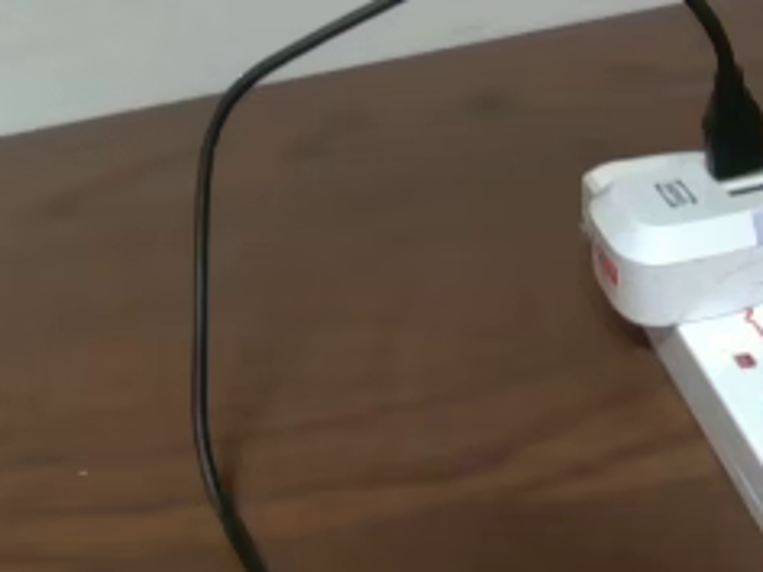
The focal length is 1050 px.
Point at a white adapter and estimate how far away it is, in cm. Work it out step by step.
Position in the image: (706, 243)
Opposite edges: (698, 154), (724, 311)
Span in the image = √((724 - 698)² + (311 - 154)²) = 159 px
True span ≈ 5.1 cm
Depth = focal length × true span / span in the image = 1050 × 5.1 / 159 = 33.7 cm
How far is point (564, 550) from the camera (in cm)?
29.2
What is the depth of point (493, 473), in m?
0.320
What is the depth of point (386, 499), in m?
0.323
